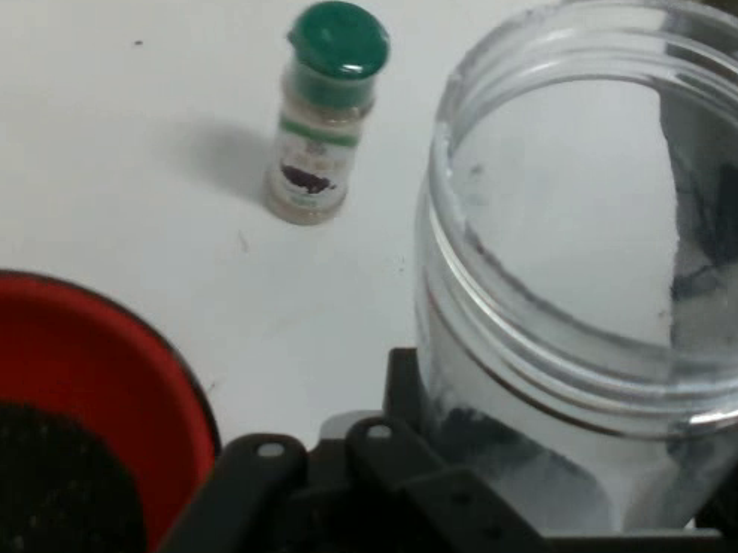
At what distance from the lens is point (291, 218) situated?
0.411 m

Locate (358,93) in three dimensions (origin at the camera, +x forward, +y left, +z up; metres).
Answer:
(0.342, 0.004, 0.069)

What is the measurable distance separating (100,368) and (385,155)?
0.182 m

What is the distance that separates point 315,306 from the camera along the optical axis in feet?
1.299

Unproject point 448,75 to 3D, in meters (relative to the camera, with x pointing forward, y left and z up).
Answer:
(0.477, -0.042, 0.106)

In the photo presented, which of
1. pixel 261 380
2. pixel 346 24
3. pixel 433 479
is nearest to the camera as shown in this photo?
pixel 433 479

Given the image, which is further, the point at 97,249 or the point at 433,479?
the point at 97,249

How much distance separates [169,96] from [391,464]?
13.35 inches

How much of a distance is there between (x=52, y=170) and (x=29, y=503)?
0.156m

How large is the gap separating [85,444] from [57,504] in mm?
25

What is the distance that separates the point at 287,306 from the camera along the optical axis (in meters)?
0.394

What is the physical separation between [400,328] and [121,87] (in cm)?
17.6

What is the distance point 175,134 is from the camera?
1.399ft

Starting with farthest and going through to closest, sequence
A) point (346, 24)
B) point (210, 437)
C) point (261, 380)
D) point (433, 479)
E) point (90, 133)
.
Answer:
1. point (90, 133)
2. point (261, 380)
3. point (346, 24)
4. point (210, 437)
5. point (433, 479)

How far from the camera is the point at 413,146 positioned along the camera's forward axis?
44.9cm

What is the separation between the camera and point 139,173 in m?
0.413

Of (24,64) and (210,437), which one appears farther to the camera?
(24,64)

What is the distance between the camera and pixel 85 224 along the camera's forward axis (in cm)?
39.6

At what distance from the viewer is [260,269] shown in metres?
0.400

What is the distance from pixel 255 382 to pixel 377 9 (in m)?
0.226

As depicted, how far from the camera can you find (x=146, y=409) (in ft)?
1.046

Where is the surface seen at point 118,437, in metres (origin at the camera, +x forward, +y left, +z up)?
(0.334, 0.091, -0.059)
